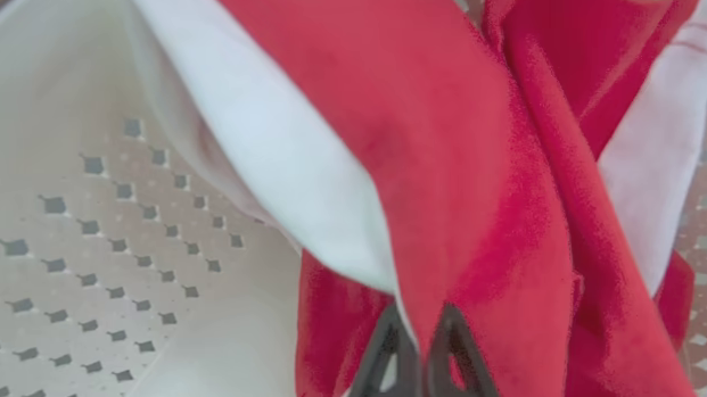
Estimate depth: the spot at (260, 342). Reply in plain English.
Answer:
24.4 cm, roughly.
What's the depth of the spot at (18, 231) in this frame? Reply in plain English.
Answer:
Estimated at 16.2 cm.
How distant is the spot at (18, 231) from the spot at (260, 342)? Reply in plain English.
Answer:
About 11.0 cm.
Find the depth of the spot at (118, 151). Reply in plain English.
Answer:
That's 17.5 cm.
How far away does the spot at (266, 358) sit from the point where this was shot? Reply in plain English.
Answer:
I'd say 24.3 cm.
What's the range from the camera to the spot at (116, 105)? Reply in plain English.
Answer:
Its depth is about 16.5 cm.
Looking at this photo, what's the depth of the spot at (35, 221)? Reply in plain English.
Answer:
Around 16.4 cm.
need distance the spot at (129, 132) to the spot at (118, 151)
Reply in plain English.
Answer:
They're about 0.7 cm apart.
